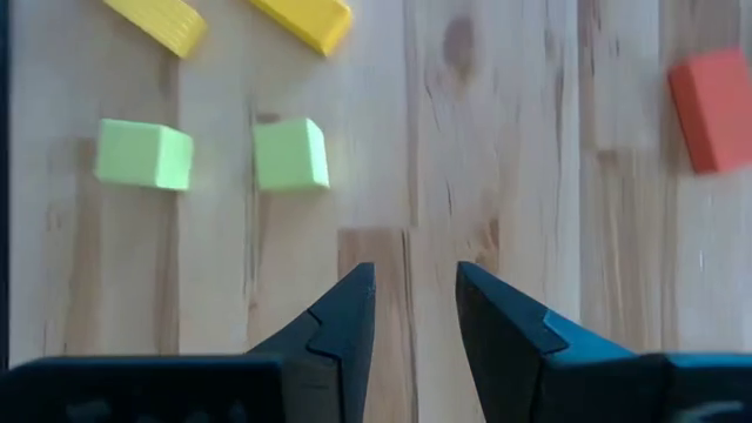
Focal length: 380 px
1. In the gripper's own frame, what is the left/right and up/down move toward the light green block at <145, 150>?
12.3 cm to the left / 2.1 cm up.
2. In the gripper's own frame, what is the left/right and up/down move toward the yellow arch block at <170, 21>?
11.9 cm to the left / 7.9 cm up.
3. In the gripper's own frame, what is the left/right and up/down move toward the red block at <711, 86>?
15.6 cm to the right / 4.9 cm up.
4. Determine the axial distance between the fingertips and the yellow arch block at <170, 21>.
11.9 cm.
